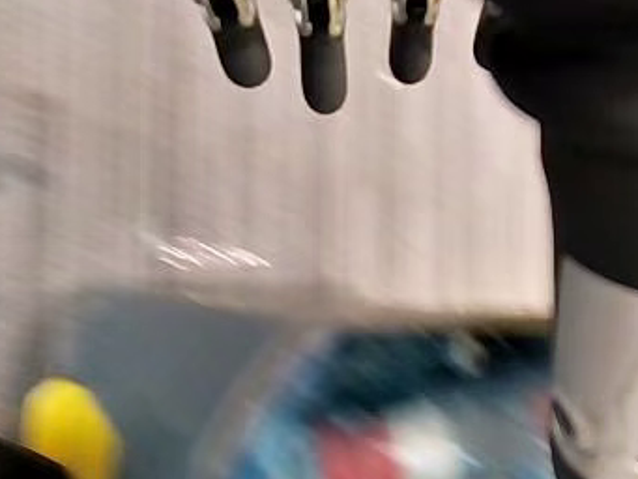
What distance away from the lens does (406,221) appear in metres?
0.819

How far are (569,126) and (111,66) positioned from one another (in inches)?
23.26

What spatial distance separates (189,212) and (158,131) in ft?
0.297

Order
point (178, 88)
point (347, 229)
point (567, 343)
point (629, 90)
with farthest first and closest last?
point (347, 229)
point (178, 88)
point (567, 343)
point (629, 90)

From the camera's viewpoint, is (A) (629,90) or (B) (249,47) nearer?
(A) (629,90)

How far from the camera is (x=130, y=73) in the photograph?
1.938ft

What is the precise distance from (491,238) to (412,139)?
0.234 meters

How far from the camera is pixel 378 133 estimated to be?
0.785 m

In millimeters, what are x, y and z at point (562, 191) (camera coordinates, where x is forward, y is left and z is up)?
(71, -32, 6)

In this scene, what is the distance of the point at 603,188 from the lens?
0.064 meters

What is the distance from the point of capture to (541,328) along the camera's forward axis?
28.0 centimetres

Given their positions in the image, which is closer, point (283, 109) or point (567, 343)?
point (567, 343)

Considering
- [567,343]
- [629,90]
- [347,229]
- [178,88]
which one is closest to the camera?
[629,90]

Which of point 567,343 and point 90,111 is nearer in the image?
point 567,343

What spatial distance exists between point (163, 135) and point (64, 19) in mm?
137

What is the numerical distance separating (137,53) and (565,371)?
23.03 inches

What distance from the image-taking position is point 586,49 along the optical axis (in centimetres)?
5.5

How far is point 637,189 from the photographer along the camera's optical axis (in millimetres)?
61

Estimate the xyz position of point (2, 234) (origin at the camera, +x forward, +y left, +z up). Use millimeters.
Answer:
(539, 274, 6)

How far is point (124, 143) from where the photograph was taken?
0.591 metres

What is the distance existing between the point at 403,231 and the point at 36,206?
46.2 centimetres

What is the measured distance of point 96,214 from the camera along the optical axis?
58.1 cm

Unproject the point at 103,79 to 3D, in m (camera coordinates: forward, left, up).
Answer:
(0.577, 0.207, 0.158)
